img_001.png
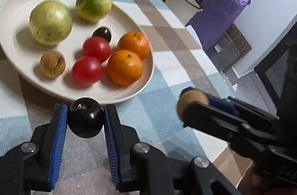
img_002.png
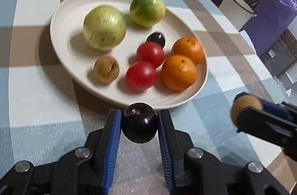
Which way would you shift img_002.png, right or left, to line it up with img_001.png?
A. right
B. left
B. left
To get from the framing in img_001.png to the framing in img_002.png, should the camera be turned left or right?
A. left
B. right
A. left
